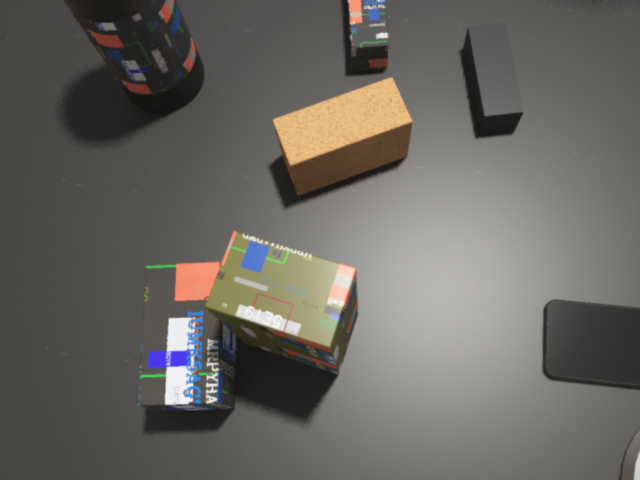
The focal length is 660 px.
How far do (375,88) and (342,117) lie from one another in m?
0.042

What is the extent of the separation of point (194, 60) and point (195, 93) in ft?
0.130

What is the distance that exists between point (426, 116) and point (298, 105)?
133 mm

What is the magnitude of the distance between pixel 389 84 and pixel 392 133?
0.150 feet

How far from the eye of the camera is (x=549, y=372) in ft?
1.902

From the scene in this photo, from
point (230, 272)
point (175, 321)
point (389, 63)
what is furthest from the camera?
point (389, 63)

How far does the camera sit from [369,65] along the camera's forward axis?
68.3cm

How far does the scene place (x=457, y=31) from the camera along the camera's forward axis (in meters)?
0.700

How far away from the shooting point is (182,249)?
64.5 centimetres

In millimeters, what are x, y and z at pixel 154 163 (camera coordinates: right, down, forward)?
(-170, -79, 676)

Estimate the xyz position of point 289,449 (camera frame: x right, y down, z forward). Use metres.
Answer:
(-0.027, 0.186, 0.582)

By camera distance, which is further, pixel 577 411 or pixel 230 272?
pixel 577 411

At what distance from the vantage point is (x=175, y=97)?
672mm

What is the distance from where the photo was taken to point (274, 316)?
45.0cm

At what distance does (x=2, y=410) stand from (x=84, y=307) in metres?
0.117

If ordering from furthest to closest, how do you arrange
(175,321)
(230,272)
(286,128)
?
(286,128)
(175,321)
(230,272)

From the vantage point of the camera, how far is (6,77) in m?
0.719

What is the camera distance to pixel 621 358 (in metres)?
0.579

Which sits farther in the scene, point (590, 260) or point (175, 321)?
point (590, 260)

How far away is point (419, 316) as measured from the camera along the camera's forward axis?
0.610 meters

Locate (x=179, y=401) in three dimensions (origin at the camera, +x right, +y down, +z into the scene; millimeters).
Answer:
(-113, 130, 528)

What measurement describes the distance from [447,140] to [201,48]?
28.4 cm

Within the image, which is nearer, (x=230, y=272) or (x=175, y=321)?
(x=230, y=272)
